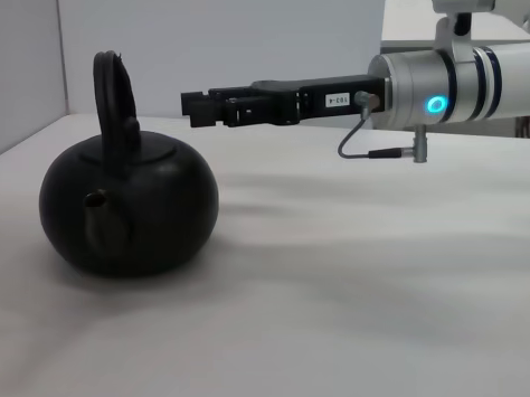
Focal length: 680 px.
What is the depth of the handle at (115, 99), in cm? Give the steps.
Physical size ~ 8.0 cm
Edge pixels: (108, 50), (124, 163)
Size in pixels = sqrt((124 - 108)**2 + (163 - 50)**2) = 114 px
Distance = focal length * physical size / size in pixels = 680 * 8.0 / 114 = 47.7 cm
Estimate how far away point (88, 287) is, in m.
0.484
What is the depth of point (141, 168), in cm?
46.7
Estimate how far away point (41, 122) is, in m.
0.842
